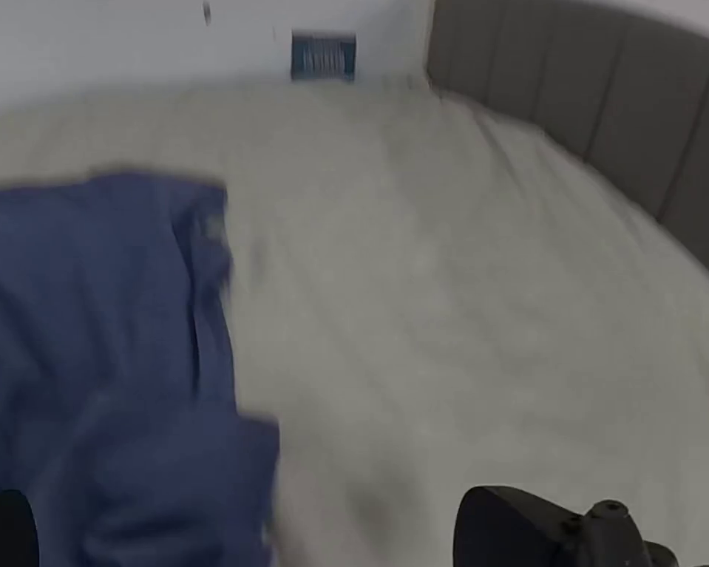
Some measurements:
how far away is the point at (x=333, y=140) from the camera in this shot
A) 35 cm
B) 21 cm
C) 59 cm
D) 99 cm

C

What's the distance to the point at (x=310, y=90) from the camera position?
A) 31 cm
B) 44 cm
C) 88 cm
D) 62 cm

C

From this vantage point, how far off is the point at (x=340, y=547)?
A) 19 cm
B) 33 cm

A

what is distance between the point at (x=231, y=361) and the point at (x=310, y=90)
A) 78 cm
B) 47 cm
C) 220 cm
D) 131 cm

A

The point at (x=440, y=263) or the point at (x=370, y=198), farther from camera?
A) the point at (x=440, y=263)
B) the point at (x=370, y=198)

B

